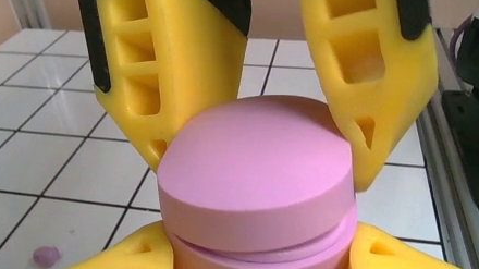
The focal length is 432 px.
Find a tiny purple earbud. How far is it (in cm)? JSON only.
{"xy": [45, 254], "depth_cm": 37.5}
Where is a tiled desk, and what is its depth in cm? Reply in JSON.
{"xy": [4, 161], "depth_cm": 50.1}
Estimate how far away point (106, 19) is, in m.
0.112
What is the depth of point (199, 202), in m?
0.074
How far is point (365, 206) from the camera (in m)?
0.420
